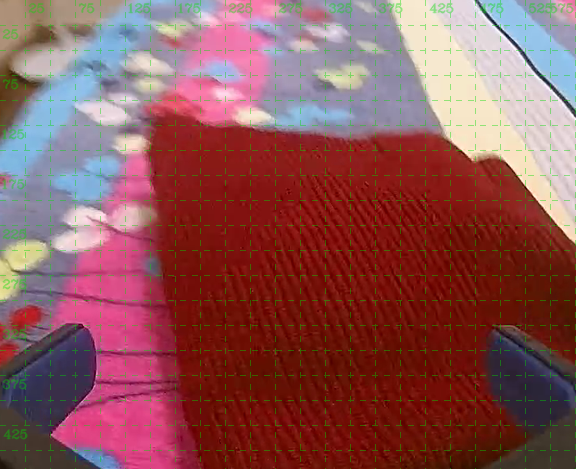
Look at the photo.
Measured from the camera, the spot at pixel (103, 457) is 303 mm away.
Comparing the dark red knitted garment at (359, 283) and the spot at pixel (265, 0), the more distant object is the spot at pixel (265, 0).
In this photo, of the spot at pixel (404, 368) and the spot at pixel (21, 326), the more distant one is the spot at pixel (21, 326).
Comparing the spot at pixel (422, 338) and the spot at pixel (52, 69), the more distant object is the spot at pixel (52, 69).
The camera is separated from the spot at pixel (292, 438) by 252 mm.
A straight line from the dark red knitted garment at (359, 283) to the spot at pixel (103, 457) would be 168 mm long.
